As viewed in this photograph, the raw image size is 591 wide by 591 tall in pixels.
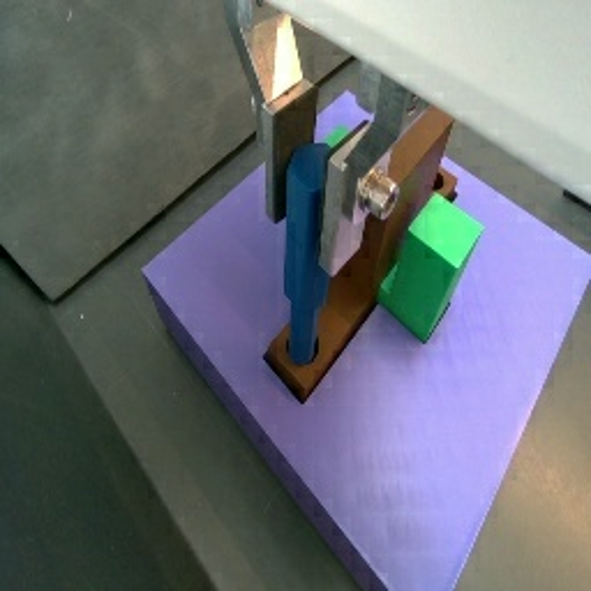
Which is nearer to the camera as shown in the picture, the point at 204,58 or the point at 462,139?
the point at 204,58

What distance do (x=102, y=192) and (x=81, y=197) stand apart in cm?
1.7

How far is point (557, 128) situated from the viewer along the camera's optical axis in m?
0.057

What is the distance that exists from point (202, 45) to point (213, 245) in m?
0.190

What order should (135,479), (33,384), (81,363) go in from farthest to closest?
(81,363), (135,479), (33,384)

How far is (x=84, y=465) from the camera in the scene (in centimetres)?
19.1

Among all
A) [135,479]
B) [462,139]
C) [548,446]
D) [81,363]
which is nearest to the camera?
[135,479]

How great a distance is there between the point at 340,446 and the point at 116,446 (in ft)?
0.483

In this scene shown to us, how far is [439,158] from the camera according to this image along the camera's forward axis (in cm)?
20.7

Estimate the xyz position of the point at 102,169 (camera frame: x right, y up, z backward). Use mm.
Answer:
(-162, 84, -314)

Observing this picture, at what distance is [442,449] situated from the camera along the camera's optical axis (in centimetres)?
19.7

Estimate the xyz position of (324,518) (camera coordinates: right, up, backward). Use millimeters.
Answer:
(19, -89, -193)

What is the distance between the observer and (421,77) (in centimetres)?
6.9

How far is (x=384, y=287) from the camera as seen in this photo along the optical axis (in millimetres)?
230

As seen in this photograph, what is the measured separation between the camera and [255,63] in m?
0.121

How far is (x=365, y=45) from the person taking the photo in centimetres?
7.5

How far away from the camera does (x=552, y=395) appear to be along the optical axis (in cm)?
26.6

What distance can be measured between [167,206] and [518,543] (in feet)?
1.132

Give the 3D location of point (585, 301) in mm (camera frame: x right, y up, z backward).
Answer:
(251, -2, -303)

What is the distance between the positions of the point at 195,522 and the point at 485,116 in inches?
9.14

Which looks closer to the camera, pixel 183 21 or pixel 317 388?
pixel 317 388

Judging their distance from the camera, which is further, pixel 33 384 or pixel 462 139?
pixel 462 139

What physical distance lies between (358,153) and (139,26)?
0.306 metres
